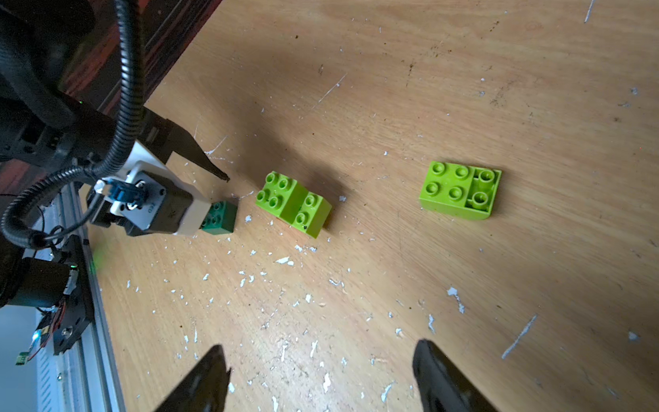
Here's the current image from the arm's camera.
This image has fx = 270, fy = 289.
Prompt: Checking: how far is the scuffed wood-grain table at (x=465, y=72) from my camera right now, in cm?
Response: 25.3 cm.

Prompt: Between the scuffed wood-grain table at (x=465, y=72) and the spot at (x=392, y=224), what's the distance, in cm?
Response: 15.1 cm.

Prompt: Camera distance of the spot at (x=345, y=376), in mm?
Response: 201 mm.

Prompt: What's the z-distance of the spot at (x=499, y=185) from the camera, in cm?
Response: 20.6 cm.

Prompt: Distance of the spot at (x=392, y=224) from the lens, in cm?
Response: 22.9 cm.

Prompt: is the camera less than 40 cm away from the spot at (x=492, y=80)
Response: Yes.

